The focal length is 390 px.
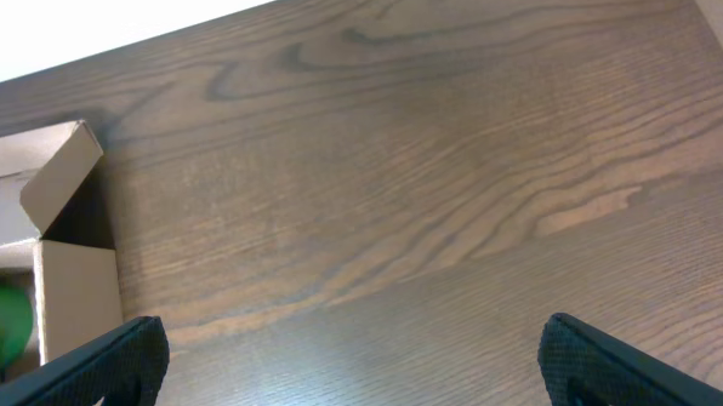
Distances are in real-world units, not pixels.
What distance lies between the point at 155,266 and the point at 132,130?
0.507ft

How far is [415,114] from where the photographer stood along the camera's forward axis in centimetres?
42.9

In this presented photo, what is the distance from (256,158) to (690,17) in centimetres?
51.5

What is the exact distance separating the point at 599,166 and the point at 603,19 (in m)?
0.178

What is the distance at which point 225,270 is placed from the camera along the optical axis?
395 mm

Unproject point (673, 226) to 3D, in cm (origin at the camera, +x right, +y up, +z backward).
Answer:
(31.7, -2.3, -40.4)

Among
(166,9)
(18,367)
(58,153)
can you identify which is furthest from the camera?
(166,9)

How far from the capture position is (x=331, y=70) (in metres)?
0.440

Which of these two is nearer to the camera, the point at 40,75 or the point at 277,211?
the point at 277,211

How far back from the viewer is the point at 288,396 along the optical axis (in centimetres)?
37.0

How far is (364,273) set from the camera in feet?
1.292

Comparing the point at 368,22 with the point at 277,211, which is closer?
the point at 277,211

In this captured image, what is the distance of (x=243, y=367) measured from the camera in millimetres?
376

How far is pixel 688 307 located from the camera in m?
0.388

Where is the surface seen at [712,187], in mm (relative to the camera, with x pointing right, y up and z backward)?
(363, 16, -413)

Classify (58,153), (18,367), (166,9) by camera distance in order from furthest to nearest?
(166,9) > (18,367) > (58,153)

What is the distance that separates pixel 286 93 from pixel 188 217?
0.170 meters

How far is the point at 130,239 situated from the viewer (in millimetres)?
402

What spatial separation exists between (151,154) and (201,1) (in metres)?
0.180

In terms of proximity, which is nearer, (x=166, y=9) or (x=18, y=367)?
(x=18, y=367)

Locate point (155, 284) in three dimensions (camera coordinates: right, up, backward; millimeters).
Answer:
(-209, -83, -392)

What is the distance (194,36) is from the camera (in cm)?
45.0

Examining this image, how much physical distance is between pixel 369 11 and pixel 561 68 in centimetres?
22.6
